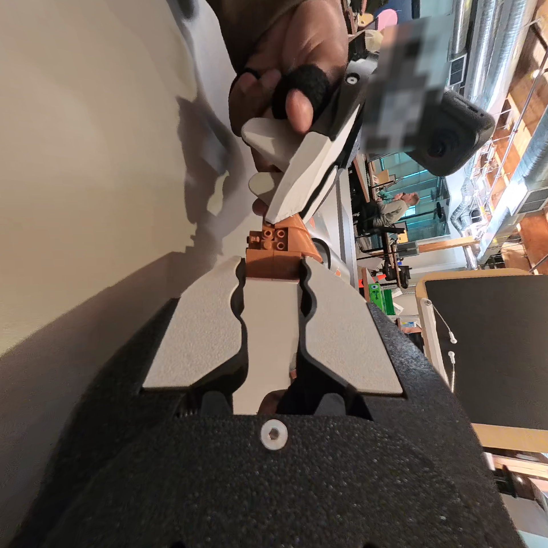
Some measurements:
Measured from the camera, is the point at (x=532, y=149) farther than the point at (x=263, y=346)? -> yep
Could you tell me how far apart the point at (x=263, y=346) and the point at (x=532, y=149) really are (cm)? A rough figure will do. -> It's about 461cm.
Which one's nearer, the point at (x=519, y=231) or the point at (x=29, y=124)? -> The point at (x=29, y=124), by the look of it.
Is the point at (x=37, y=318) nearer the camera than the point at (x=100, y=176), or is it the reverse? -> The closer one is the point at (x=37, y=318).
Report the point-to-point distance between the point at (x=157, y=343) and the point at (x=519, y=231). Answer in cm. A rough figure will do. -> I'd say 684cm.
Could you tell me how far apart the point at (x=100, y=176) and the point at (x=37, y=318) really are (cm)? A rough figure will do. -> Around 7cm, point to point.
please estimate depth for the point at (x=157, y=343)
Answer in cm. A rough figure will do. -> The point at (x=157, y=343) sits about 7cm away.
